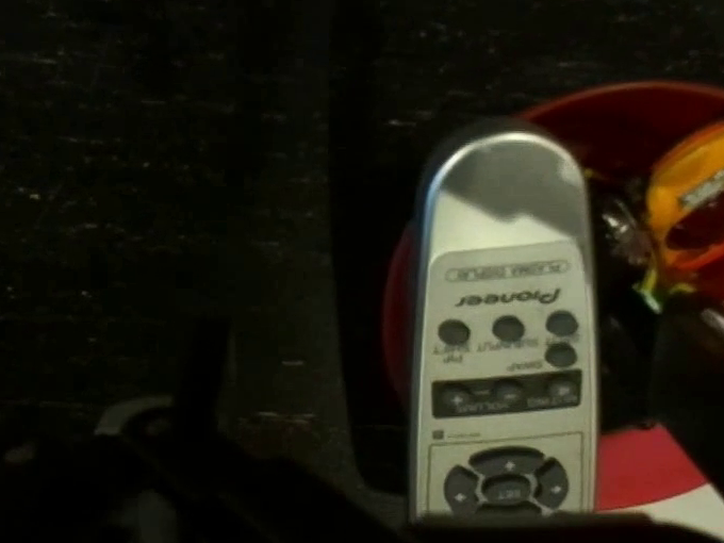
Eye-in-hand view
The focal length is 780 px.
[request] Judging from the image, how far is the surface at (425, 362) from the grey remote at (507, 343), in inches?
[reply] Roughly 0.7 inches.
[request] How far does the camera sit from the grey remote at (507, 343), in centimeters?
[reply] Roughly 18.2 centimeters.
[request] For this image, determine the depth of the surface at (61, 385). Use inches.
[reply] Roughly 10.1 inches.
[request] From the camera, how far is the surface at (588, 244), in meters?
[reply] Roughly 0.175 meters.
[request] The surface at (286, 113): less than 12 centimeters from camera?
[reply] No.
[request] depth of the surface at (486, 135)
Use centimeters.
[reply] Roughly 16.5 centimeters.
